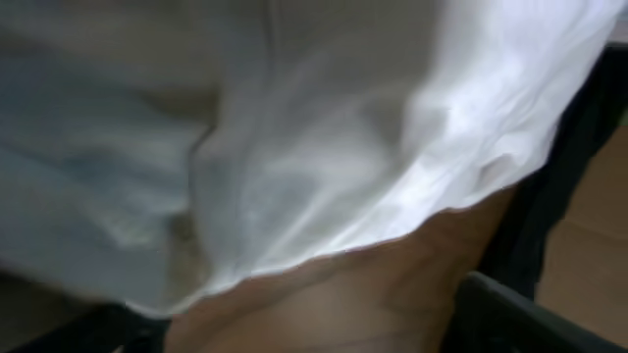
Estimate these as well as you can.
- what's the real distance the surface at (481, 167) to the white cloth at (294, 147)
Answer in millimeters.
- 150 millimeters.
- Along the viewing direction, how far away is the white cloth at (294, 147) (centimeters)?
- 10.6 centimeters.
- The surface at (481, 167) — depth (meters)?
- 0.204 meters.
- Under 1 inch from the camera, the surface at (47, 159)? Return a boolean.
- False
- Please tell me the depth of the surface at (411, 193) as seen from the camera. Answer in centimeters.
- 16.0 centimeters.
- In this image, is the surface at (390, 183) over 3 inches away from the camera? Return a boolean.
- True
